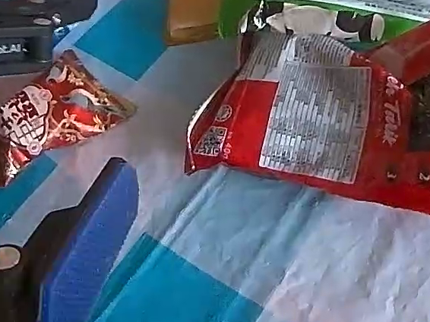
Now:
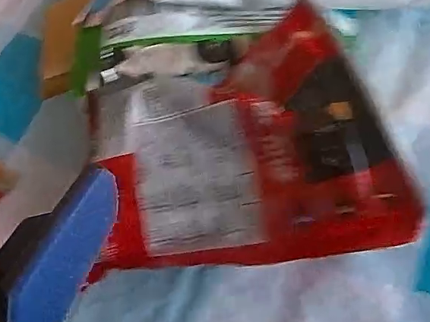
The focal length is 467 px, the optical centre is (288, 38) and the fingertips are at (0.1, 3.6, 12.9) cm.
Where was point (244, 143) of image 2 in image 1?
[367, 103]
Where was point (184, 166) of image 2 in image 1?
[313, 106]
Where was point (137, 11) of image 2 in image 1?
out of view
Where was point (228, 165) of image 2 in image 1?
[348, 116]
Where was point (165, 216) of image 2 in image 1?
[285, 139]
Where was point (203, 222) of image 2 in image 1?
[312, 152]
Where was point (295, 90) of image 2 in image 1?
[420, 76]
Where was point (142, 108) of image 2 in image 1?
[293, 51]
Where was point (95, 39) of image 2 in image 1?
out of view
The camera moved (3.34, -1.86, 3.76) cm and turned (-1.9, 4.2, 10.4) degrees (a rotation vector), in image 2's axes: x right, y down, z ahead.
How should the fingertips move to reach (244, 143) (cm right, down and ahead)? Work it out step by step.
In image 1: (367, 103)
Lens distortion: small
With the camera's turn undone = (367, 103) rotated by (1.9, -4.2, -10.4) degrees = (341, 75)
Disparity in x = 341 - 244 = 97 px
Pixels from centre = 341 - 288 = 53 px
Depth = (focal length · move right - pixels from centre · move ahead) / disparity = (467 · 3.34 - 53 · 3.76) / 97 = (1559.78 - 199.28) / 97 = 1360.5 / 97 = 14.0 cm
Right of the camera = (x - centre x) · depth / focal length = (244 - 288) · 14.0 / 467 = -1.3 cm
Down from the camera = (y - centre y) · depth / focal length = (143 - 38) · 14.0 / 467 = 3.1 cm
From the fingertips = (right, down, depth) - fingertips = (-1.3, 3.1, 14.0) - (0.1, 3.6, 12.9) = (-1.4, -0.5, 1.1) cm
Between the fingers? maybe
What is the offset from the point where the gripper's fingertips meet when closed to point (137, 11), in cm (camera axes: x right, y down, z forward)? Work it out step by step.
In image 1: out of view, so can't triangulate
Depth by eye ≈ 15.1 cm
Right of the camera ≈ -5.1 cm
Down from the camera ≈ -0.9 cm
From the fingertips = (right, down, depth) - fingertips = (-5.1, -0.9, 15.1) - (0.1, 3.6, 12.9) = (-5.2, -4.5, 2.2) cm
Between the fingers? no
